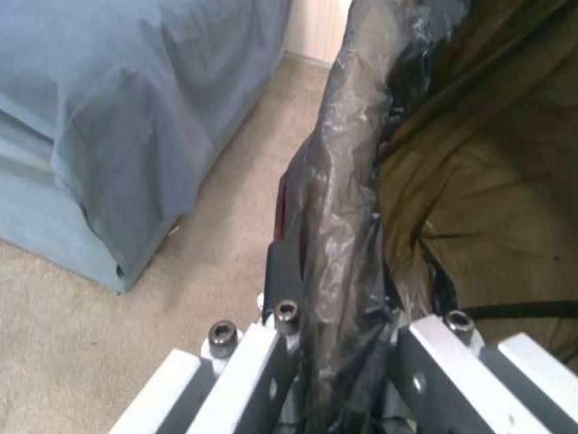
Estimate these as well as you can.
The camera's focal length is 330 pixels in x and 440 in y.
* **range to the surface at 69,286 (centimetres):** 47
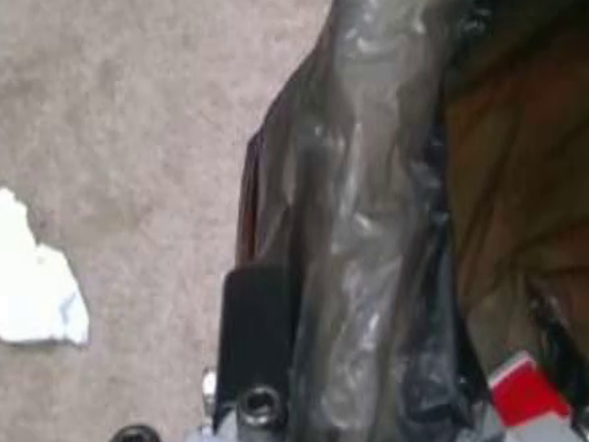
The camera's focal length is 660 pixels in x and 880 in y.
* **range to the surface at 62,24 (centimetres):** 60
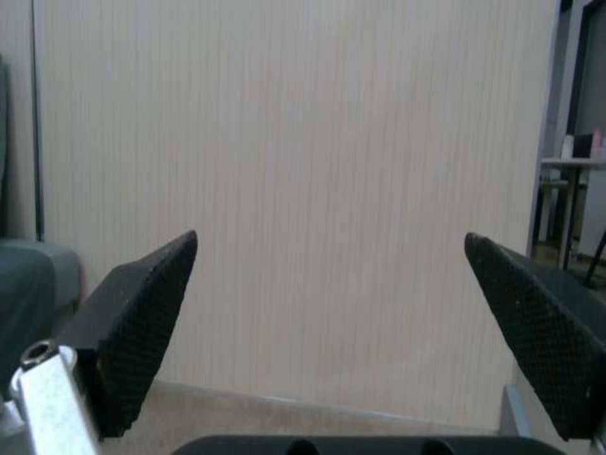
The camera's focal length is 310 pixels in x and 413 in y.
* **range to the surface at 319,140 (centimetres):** 75
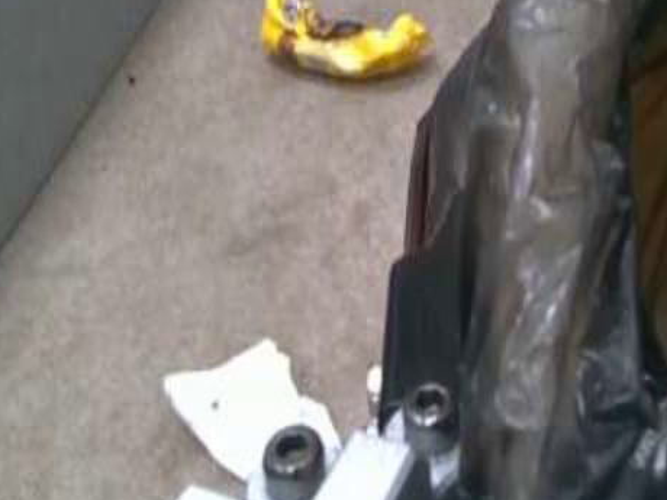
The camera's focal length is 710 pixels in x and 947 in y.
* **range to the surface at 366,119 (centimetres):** 70
